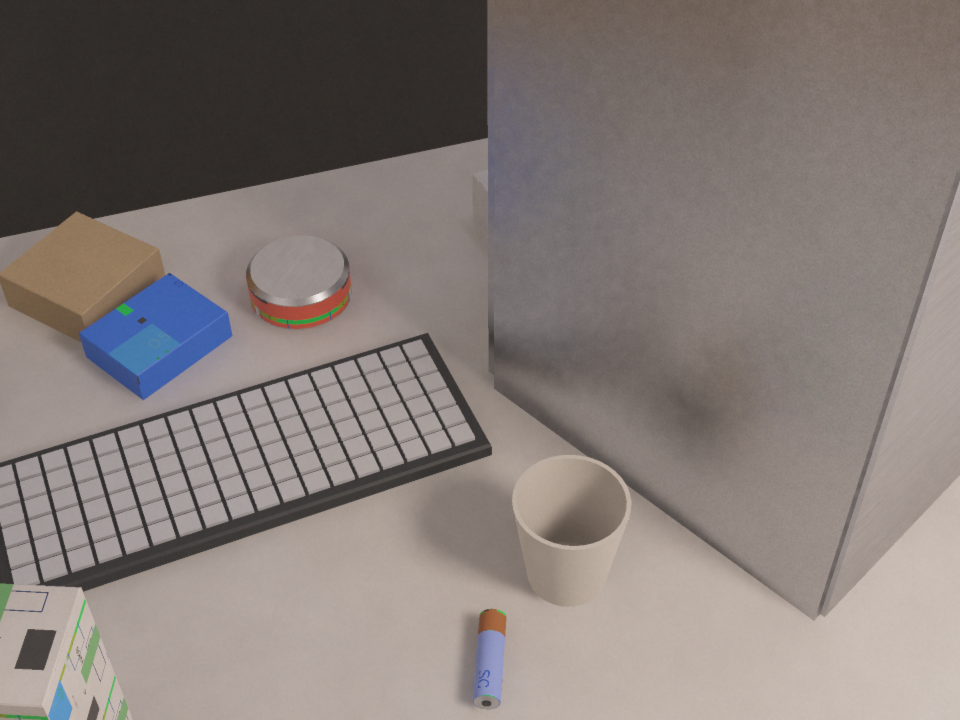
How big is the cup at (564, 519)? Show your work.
Physical span ~ 10.0 cm
Edges: (537, 594), (588, 457)
Apparent span = sqrt((588 - 537)**2 + (594 - 457)**2) = 146 px
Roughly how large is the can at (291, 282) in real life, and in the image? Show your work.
Physical span ~ 8.3 cm
Edges: (248, 287), (350, 277)
Apparent span = sqrt((350 - 248)**2 + (287 - 277)**2) = 102 px
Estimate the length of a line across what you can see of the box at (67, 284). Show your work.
Physical span ~ 10.4 cm
Edges: (29, 315), (129, 236)
Apparent span = sqrt((129 - 29)**2 + (315 - 236)**2) = 127 px
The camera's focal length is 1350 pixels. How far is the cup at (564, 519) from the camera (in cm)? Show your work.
Depth = focal length * physical span / apparent span = 1350 * 10.0 / 146 = 92.5 cm
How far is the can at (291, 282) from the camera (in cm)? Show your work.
Depth = focal length * physical span / apparent span = 1350 * 8.3 / 102 = 109.9 cm
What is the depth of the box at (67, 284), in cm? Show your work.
Depth = focal length * physical span / apparent span = 1350 * 10.4 / 127 = 110.6 cm
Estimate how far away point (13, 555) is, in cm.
93.5
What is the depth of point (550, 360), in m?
0.980
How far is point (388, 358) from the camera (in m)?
1.062
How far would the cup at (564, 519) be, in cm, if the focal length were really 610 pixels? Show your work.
Depth = focal length * physical span / apparent span = 610 * 10.0 / 146 = 41.8 cm
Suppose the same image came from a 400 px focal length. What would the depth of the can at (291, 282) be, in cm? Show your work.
Depth = focal length * physical span / apparent span = 400 * 8.3 / 102 = 32.5 cm
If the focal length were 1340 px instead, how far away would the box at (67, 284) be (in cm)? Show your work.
Depth = focal length * physical span / apparent span = 1340 * 10.4 / 127 = 109.7 cm
